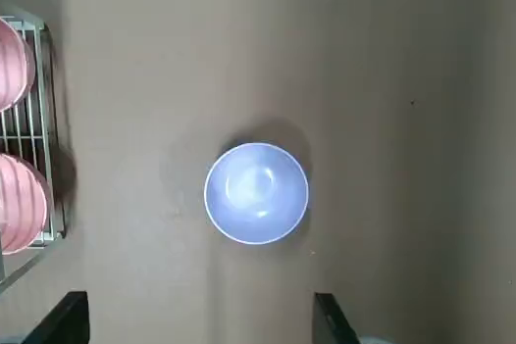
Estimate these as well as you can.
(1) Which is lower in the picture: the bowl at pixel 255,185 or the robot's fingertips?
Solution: In the picture, the robot's fingertips appear lower than the bowl at pixel 255,185.
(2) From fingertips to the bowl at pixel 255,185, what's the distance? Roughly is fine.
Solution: Around 37 cm to the bowl at pixel 255,185.
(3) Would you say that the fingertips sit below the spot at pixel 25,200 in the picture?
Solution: Yes.
